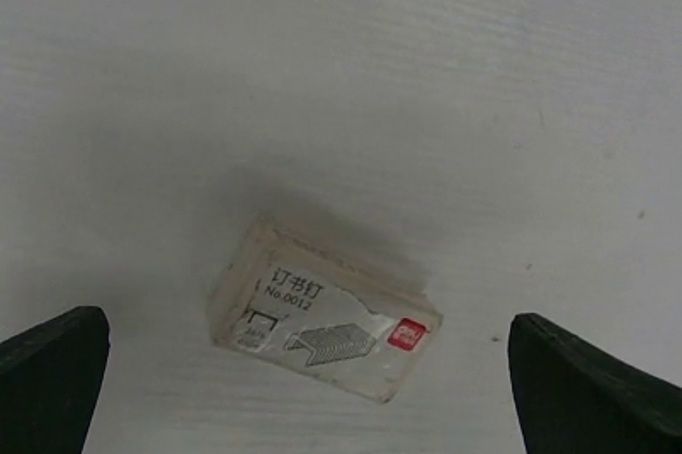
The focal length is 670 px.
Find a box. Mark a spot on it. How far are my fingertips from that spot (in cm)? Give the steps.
Where the fingertips would meet: at (303, 322), depth: about 14.9 cm
Box: at (323, 313), depth: about 16.5 cm
Forward = object depth - fingertip depth = 16.5 - 14.9 = 1.6 cm
Right of the fingertips: about 0.4 cm
Down from the fingertips: about 0.0 cm
Distance = sqrt(forward^2 + right^2 + down^2) = sqrt(1.6^2 + 0.4^2 + 0.0^2) = 1.6 cm
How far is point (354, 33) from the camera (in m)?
0.157
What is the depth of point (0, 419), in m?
0.103
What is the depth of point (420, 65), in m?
0.164
